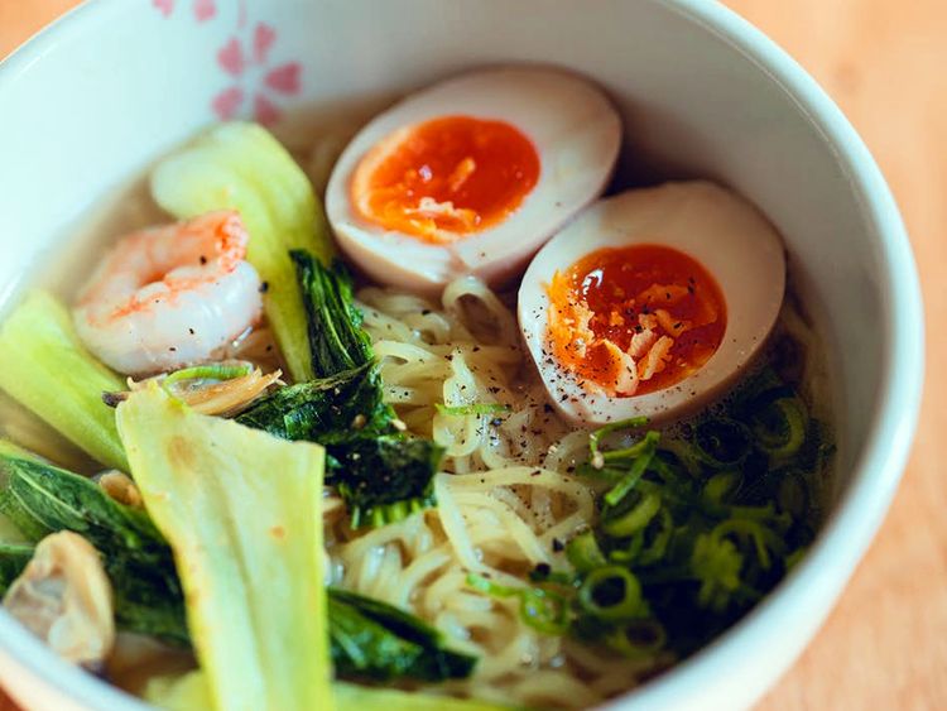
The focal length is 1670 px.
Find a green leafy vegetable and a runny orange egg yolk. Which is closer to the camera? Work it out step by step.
Green leafy vegetable: at (349, 411), depth ~ 27.8 cm
Runny orange egg yolk: at (445, 178), depth ~ 31.4 cm
Comparison: 27.8 < 31.4
Closer: green leafy vegetable
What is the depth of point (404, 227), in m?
0.305
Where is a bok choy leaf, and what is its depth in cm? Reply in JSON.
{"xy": [263, 214], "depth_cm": 31.6}
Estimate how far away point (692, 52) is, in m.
0.296
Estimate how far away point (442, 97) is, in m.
0.322
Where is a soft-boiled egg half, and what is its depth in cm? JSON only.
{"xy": [470, 176], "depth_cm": 31.2}
